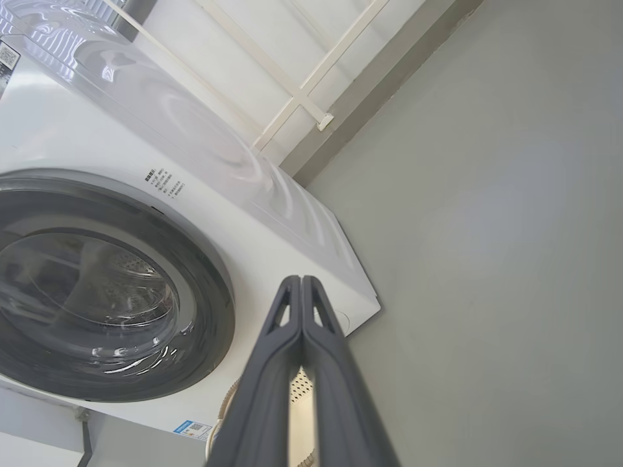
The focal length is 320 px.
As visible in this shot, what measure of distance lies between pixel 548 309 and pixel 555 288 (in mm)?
30

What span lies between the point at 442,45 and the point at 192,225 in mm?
1069

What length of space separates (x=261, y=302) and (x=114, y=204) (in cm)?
27.6

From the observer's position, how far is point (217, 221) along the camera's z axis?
44.8cm

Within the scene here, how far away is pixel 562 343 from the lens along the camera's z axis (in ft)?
1.280

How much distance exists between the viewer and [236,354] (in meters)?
0.601

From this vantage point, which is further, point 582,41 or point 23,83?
point 582,41

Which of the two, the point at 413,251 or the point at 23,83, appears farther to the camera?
the point at 413,251

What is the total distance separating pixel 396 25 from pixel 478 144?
0.707m

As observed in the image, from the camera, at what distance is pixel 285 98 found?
1111 millimetres

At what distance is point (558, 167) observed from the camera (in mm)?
521

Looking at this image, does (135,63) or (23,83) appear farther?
(135,63)

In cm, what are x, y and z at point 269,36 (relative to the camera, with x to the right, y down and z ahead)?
(-13.9, -65.0, 103.2)

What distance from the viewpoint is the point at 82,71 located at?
1.218 feet

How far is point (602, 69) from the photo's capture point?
0.557 m

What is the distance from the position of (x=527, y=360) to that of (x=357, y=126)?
2.933 ft

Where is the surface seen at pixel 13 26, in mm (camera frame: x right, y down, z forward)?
(-336, -234, 320)

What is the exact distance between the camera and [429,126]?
0.860m

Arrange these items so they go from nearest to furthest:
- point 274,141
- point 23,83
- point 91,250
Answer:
point 23,83
point 91,250
point 274,141

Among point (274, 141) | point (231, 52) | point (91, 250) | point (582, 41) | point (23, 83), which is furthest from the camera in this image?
point (274, 141)

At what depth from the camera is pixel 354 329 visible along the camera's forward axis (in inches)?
24.17

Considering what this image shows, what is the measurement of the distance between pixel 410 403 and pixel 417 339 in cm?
9.9

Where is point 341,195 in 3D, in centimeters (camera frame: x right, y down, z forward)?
(9.1, -11.6, 99.0)
